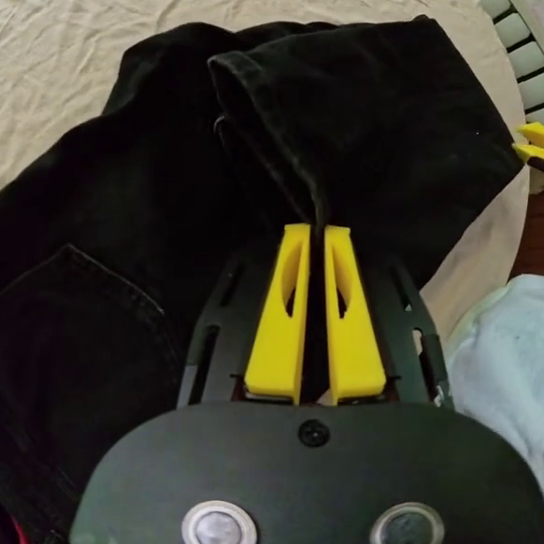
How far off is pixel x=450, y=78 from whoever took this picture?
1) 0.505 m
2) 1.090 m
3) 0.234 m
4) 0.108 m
3
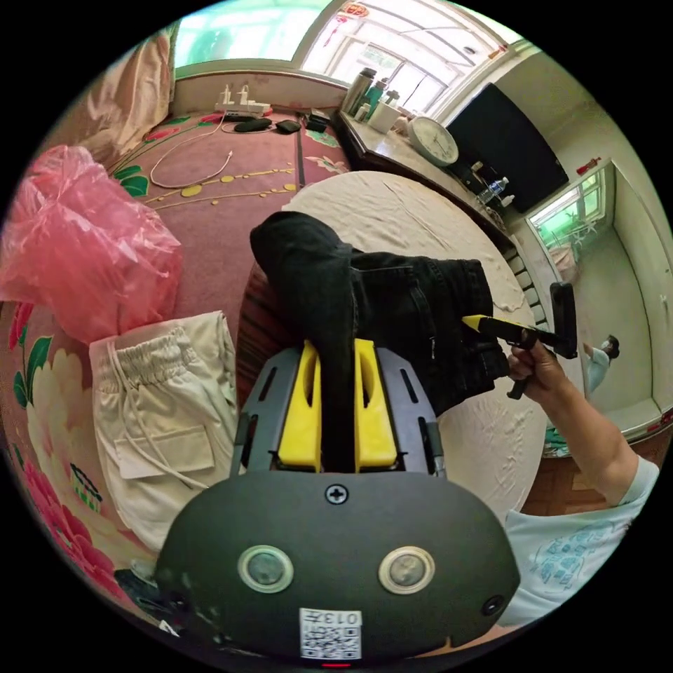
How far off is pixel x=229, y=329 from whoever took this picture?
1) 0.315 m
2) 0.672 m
1
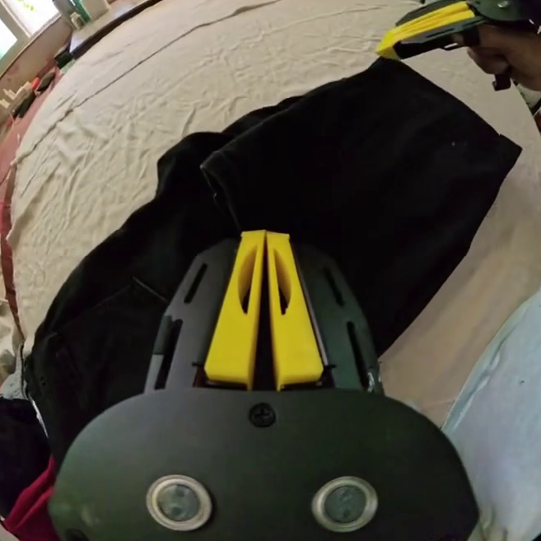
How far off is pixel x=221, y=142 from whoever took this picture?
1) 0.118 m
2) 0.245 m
2
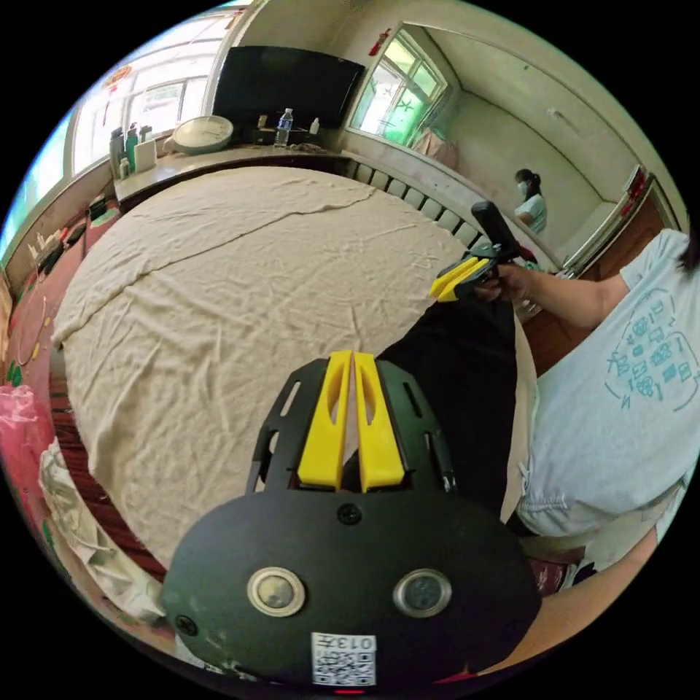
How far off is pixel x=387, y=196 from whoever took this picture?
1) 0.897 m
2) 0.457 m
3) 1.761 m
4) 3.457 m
1
